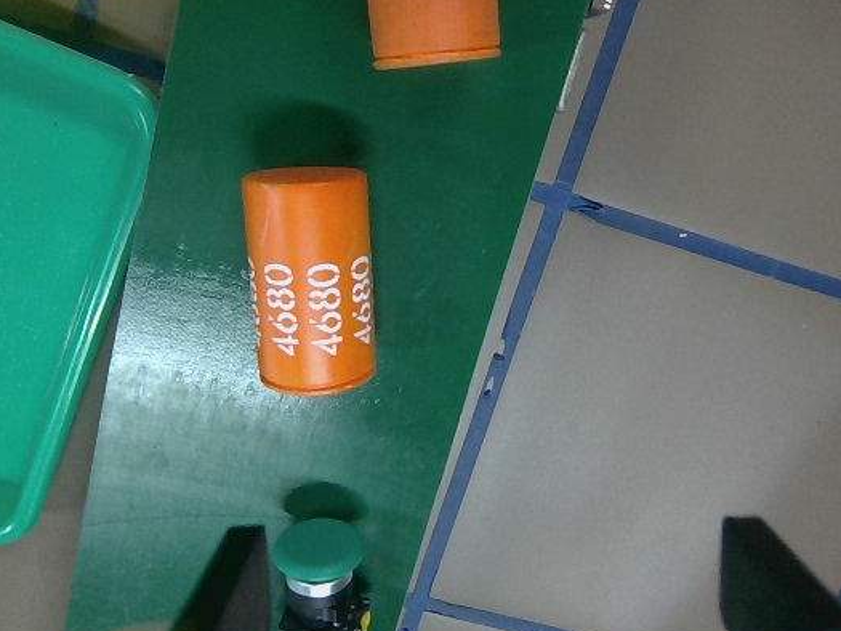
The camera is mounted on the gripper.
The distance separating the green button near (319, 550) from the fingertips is 17.9 centimeters.
